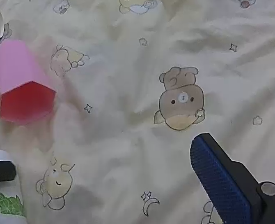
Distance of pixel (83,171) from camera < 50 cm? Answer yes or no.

yes

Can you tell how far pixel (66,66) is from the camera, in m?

The camera is 0.292 m from pixel (66,66).

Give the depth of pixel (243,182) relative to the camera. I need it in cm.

About 8.2 cm.

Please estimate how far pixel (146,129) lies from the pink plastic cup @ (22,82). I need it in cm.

The distance is about 13.2 cm.

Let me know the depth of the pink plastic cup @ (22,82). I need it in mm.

Around 235 mm.

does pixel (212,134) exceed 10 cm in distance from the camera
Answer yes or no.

yes

